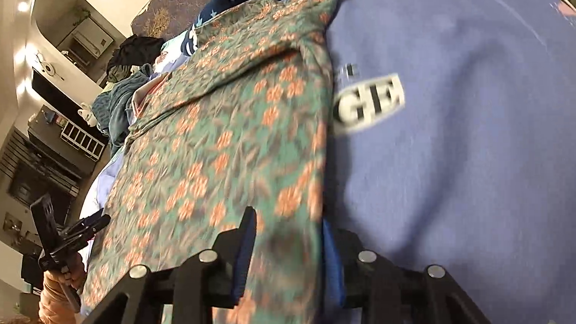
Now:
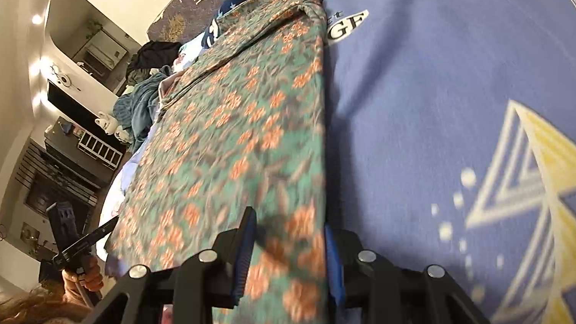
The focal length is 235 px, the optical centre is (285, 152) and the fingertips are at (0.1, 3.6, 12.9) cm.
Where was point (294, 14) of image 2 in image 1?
[285, 50]
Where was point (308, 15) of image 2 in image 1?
[305, 62]
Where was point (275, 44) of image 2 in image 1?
[256, 98]
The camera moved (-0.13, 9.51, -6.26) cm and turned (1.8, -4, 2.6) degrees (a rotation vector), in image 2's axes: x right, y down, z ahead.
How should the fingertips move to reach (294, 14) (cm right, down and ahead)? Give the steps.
Same point in image 1: (285, 50)
Lens distortion: too large to triangulate
Estimated depth ≈ 27.9 cm
Right of the camera ≈ 1.2 cm
Down from the camera ≈ -18.8 cm
From the fingertips = (right, down, depth) − fingertips = (1.2, -18.8, 27.9) − (0.1, 3.6, 12.9) = (1.1, -22.4, 15.0) cm
Between the fingers? no
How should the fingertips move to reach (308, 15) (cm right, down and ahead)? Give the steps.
Same point in image 1: (305, 62)
Lens distortion: too large to triangulate
Estimated depth ≈ 24.3 cm
Right of the camera ≈ 2.7 cm
Down from the camera ≈ -16.2 cm
From the fingertips = (right, down, depth) − fingertips = (2.7, -16.2, 24.3) − (0.1, 3.6, 12.9) = (2.6, -19.8, 11.4) cm
Between the fingers? no
